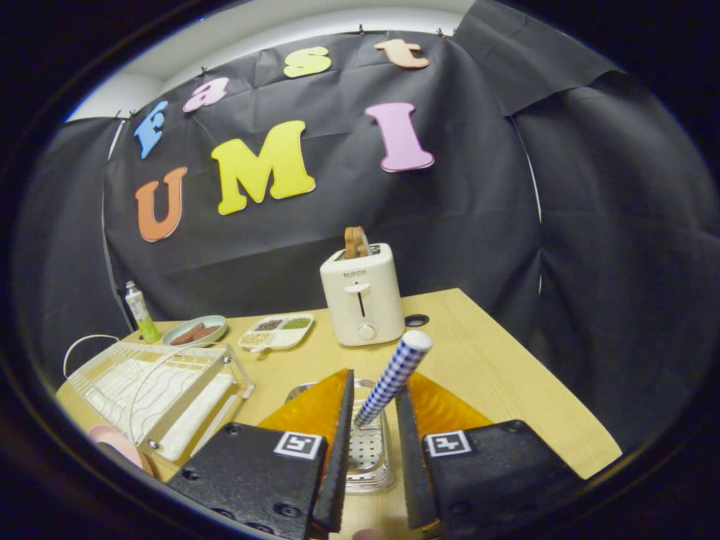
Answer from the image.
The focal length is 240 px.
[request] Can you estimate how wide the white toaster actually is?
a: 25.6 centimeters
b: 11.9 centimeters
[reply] b: 11.9 centimeters
